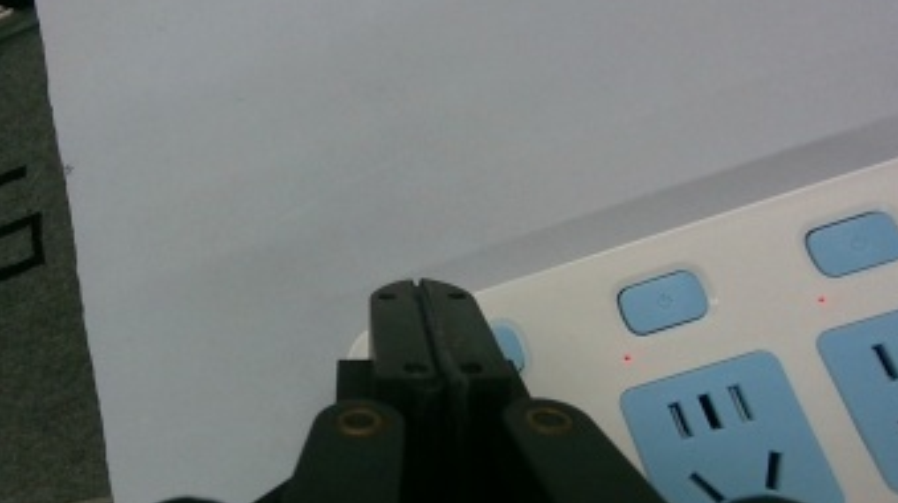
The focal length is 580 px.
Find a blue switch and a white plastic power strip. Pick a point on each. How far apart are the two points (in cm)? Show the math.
Blue switch: pixel (859, 242), depth ≈ 12.3 cm
White plastic power strip: pixel (777, 303), depth ≈ 12.4 cm
Difference in the image plane ≈ 2.2 cm
Depth difference = 12.4 − 12.3 = 0.1 cm
Straight-line distance = √(difference in the image plane² + depth difference²) = √(2.2² + 0.1²) = 2.2 cm
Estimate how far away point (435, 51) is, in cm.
18.7
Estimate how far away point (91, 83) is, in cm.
21.4
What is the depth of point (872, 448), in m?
0.12
